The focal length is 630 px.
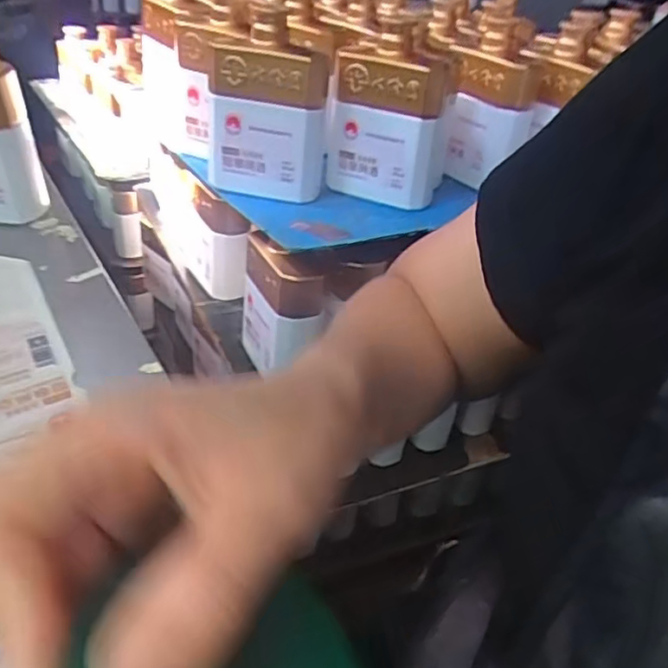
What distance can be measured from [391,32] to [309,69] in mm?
82

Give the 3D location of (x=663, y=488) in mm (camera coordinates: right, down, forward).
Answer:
(100, 47, 190)

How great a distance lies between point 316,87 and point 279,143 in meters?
0.059

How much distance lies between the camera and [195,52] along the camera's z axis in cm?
60.7

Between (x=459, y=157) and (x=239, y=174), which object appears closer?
(x=239, y=174)

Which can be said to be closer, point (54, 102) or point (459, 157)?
point (459, 157)

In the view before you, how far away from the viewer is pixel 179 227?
0.836m

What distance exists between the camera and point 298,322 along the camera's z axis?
59.9 cm

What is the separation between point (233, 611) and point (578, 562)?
12.3 cm

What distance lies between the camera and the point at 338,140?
2.006 ft

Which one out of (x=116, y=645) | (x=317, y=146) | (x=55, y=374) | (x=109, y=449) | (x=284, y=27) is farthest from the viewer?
(x=317, y=146)

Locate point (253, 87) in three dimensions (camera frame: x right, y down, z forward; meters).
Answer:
(-0.072, -0.220, 0.561)

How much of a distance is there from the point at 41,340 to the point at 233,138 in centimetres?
25.7

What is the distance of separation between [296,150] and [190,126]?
145mm

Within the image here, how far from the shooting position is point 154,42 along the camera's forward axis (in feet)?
2.360

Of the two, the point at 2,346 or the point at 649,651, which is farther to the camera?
the point at 2,346

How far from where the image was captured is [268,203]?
24.35 inches

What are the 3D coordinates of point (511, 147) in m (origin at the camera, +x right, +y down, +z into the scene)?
(0.188, -0.197, 0.663)

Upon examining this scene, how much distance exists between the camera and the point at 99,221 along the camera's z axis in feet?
4.088

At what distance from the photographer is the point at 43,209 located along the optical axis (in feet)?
2.007

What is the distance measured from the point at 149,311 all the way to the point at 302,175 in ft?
2.612

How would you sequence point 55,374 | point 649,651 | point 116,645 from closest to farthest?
point 116,645 < point 649,651 < point 55,374

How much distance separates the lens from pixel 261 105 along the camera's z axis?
569 millimetres
